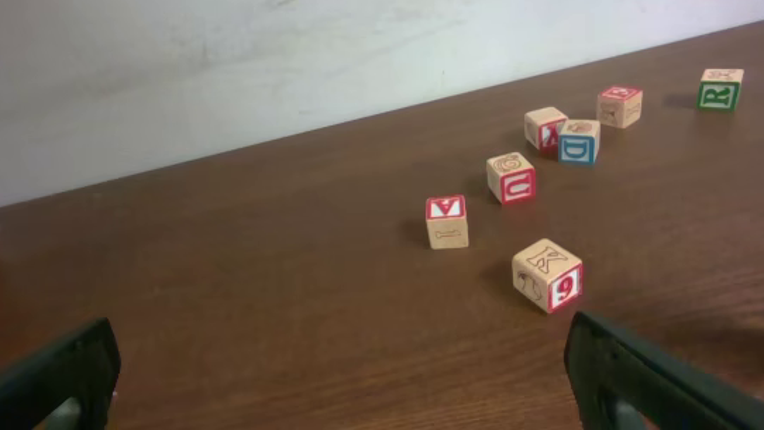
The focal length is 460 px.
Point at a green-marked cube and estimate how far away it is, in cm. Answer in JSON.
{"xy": [721, 79], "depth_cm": 42.9}
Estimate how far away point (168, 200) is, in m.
0.555
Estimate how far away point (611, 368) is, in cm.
7.8
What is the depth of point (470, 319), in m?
0.301
